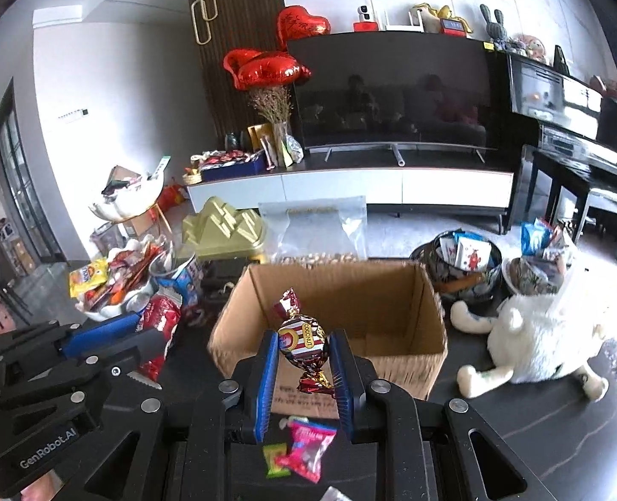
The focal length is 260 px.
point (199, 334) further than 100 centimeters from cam no
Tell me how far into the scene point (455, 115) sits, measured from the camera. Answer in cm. 123 centimeters
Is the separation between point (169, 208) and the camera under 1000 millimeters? no
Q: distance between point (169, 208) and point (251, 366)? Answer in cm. 280 centimeters
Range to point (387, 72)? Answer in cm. 118 centimeters
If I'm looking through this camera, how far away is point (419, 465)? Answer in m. 0.04 meters
